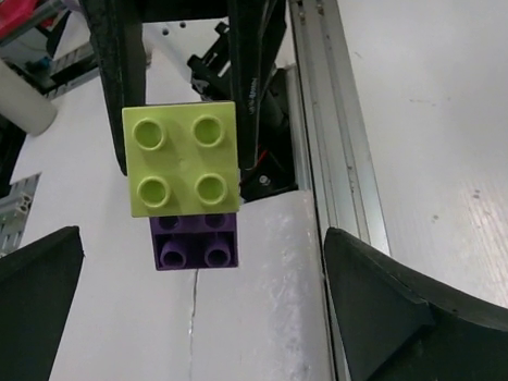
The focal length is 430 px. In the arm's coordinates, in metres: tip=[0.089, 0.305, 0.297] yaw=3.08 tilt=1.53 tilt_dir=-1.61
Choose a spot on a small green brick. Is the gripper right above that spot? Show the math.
Small green brick: pixel (181, 146)
Where the gripper would land: (201, 236)
Error right in the image ≈ 0.017 m (measured in the arm's xy plane; from this camera angle, the point appears left of the landing spot)
Error up in the image ≈ 0.005 m
Image right, in the arm's axes = (cos(yaw), sin(yaw)) = (cos(3.08), sin(3.08)) = (-0.998, 0.062)
Image up, in the arm's axes = (-sin(yaw), cos(yaw)) = (-0.062, -0.998)
Move = error right * image right + error up * image up = 0.017 * (-0.998, 0.062) + 0.005 * (-0.062, -0.998) = (-0.017, -0.004) m
Target = tip + move = (0.089, 0.305) + (-0.017, -0.004) = (0.072, 0.301) m
Distance to move = sqrt((-0.017)^2 + (-0.004)^2) = 0.017 m
Lined up (within 0.02 m)? 0.017 < 0.02, so yes
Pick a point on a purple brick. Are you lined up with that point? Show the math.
Purple brick: pixel (188, 242)
Where the gripper would land: (201, 236)
Error right in the image ≈ -0.007 m
Error up in the image ≈ 0.002 m
Image right, in the arm's axes = (cos(yaw), sin(yaw)) = (cos(3.08), sin(3.08)) = (-0.998, 0.062)
Image up, in the arm's axes = (-sin(yaw), cos(yaw)) = (-0.062, -0.998)
Move = error right * image right + error up * image up = -0.007 * (-0.998, 0.062) + 0.002 * (-0.062, -0.998) = (0.007, -0.002) m
Target = tip + move = (0.089, 0.305) + (0.007, -0.002) = (0.096, 0.303) m
Distance to move = sqrt(0.007^2 + (-0.002)^2) = 0.007 m
Lined up (within 0.02 m)? 0.007 < 0.02, so yes
